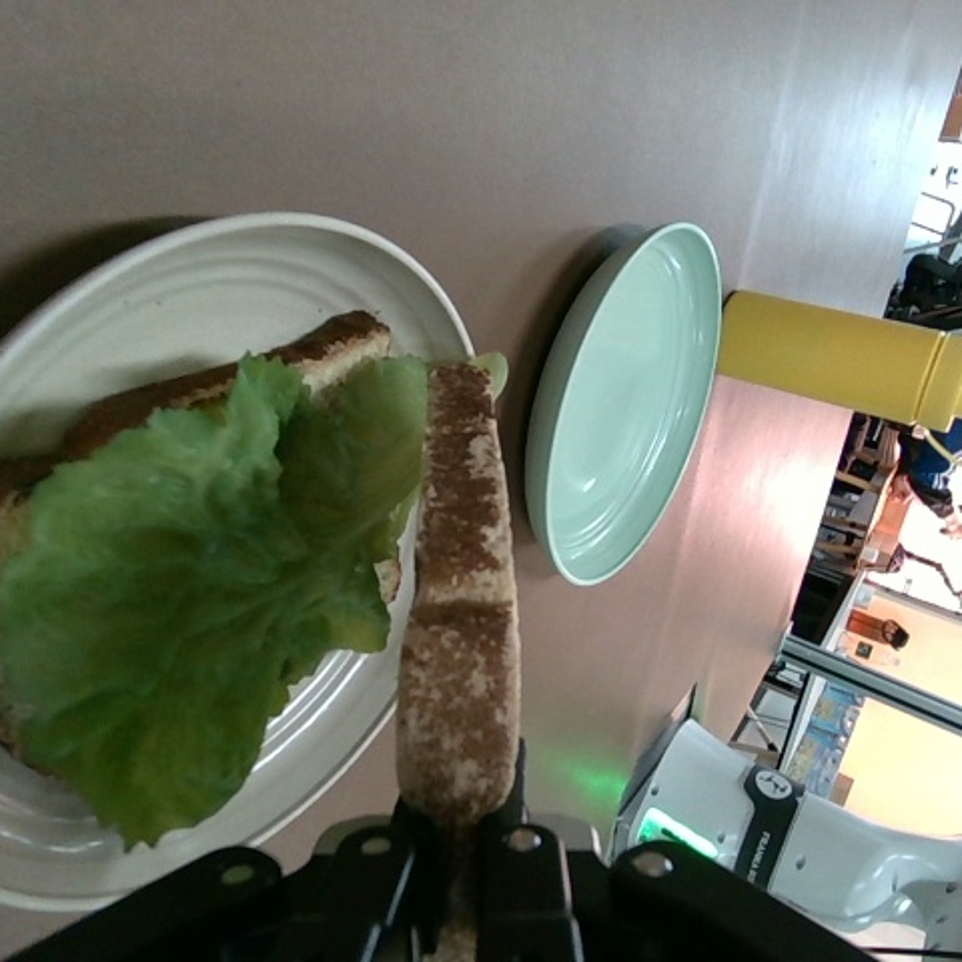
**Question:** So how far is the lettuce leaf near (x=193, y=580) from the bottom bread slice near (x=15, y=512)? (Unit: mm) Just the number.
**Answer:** 38

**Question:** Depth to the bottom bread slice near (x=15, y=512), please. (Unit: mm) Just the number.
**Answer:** 159

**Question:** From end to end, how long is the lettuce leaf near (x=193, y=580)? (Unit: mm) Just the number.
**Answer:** 145

